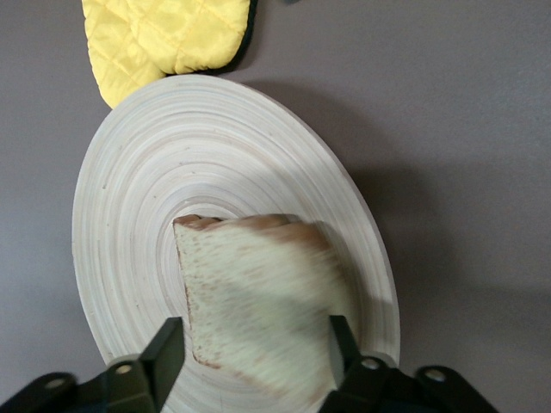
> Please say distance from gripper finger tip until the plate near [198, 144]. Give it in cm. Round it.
around 13 cm
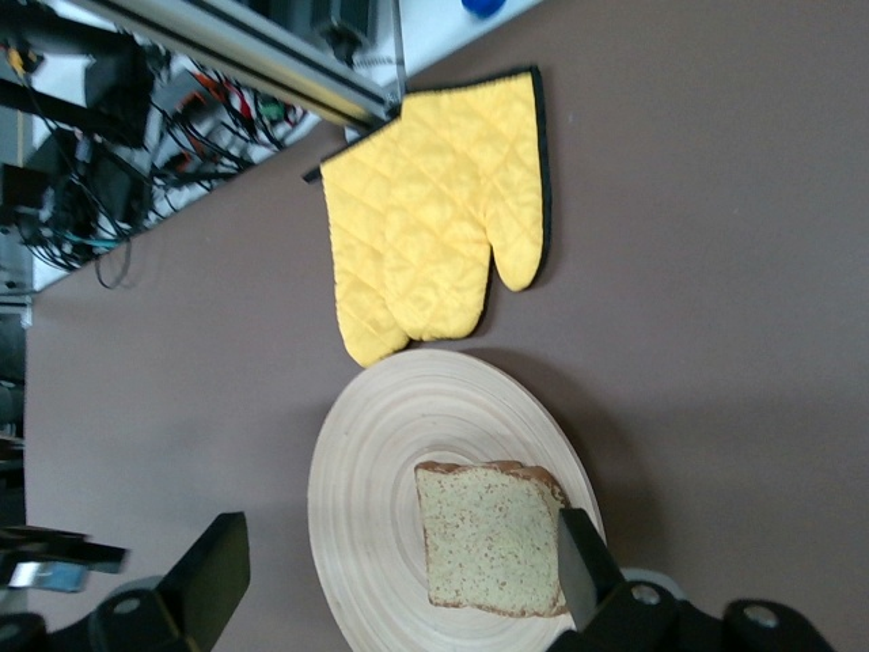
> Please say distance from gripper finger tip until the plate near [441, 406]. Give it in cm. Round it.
around 28 cm
